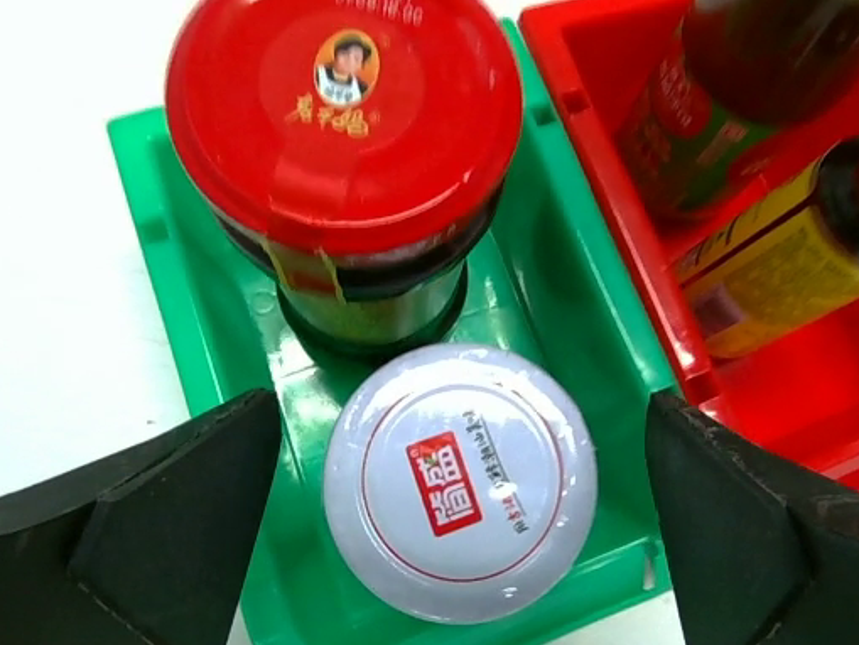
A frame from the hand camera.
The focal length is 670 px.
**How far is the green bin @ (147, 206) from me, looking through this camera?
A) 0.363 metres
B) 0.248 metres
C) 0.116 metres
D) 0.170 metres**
D)

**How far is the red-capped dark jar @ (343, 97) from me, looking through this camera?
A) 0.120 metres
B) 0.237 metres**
A)

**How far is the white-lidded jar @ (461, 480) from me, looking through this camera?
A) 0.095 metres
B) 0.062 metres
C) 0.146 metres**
C)

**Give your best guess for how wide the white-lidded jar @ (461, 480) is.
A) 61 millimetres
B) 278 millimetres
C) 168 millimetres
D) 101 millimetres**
A)

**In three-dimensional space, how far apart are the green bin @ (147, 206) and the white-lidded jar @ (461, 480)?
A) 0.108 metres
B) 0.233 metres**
A)

